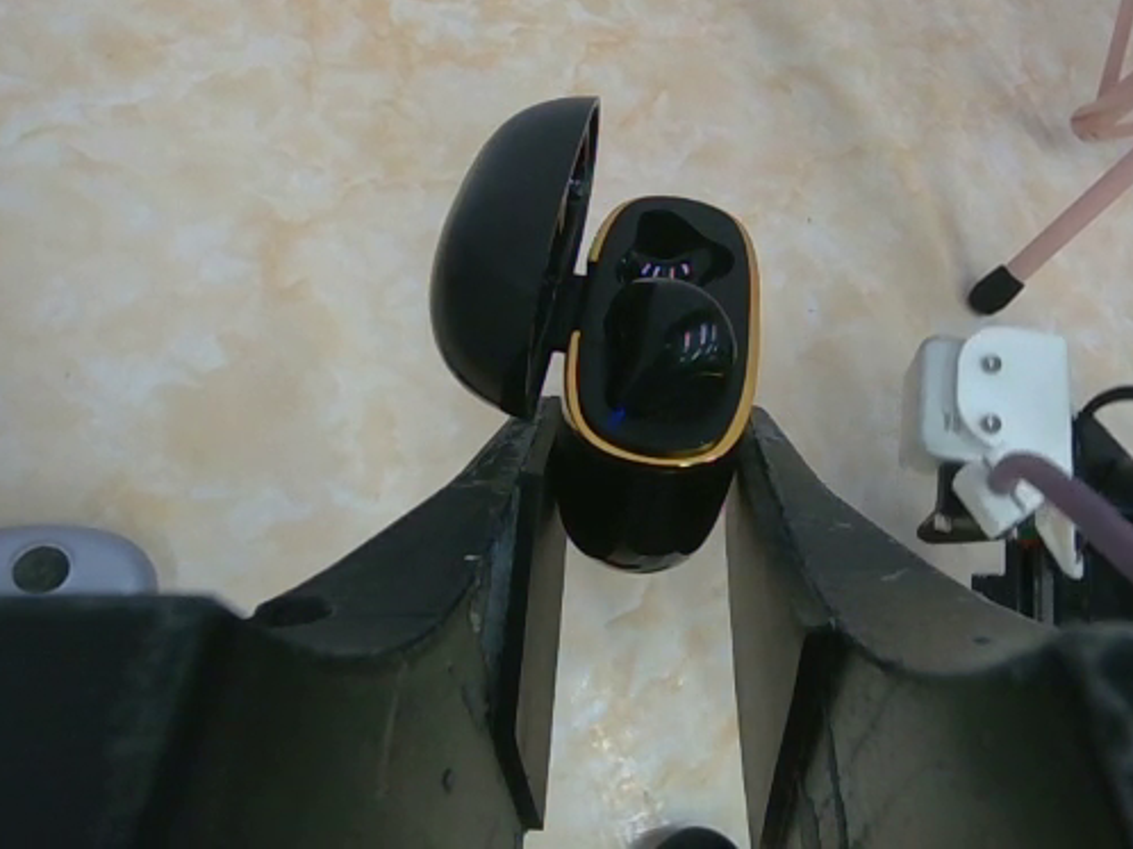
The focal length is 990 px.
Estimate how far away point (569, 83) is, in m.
0.493
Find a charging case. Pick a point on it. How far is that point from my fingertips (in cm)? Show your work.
Where the fingertips would meet: pixel (641, 430), depth ≈ 14.9 cm
Charging case: pixel (649, 315), depth ≈ 11.7 cm
Forward = object depth - fingertip depth = 11.7 - 14.9 = -3.2 cm
Right of the fingertips ≈ 0.1 cm
Down from the fingertips ≈ -1.8 cm
Distance = sqrt(forward^2 + right^2 + down^2) = sqrt((-3.2)^2 + 0.1^2 + (-1.8)^2) = 3.7 cm
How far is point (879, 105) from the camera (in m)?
0.588
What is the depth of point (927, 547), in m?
0.451
